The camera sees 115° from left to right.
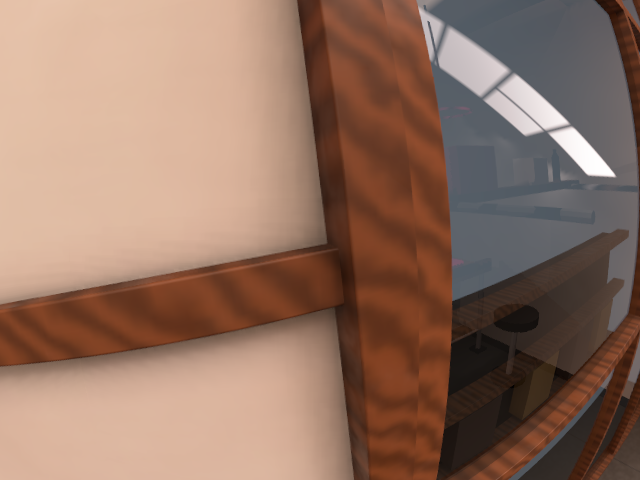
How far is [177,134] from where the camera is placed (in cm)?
15.9

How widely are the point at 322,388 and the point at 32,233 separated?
217 millimetres

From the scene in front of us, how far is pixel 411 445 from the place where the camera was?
0.208 meters

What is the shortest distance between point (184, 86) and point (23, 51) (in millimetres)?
120

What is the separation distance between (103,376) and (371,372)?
0.557 ft

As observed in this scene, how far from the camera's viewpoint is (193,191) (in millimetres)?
167

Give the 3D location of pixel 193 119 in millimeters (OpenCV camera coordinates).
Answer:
(-71, -68, 161)

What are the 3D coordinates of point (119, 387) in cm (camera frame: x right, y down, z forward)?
(-12.8, 9.4, 16.1)

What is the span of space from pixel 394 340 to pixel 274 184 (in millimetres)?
118

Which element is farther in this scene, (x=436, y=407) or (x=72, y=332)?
(x=436, y=407)

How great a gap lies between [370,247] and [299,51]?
0.424 ft

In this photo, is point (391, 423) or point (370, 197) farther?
point (391, 423)

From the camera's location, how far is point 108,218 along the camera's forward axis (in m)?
0.151

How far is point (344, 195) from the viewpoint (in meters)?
0.163

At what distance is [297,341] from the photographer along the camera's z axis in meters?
0.200

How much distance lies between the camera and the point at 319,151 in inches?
7.25

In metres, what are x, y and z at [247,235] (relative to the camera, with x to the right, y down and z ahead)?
(-0.042, -0.003, 0.181)

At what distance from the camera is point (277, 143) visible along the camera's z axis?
180 mm

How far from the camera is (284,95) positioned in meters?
0.178

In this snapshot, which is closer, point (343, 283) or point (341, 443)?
point (343, 283)

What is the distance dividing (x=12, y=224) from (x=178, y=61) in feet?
0.459
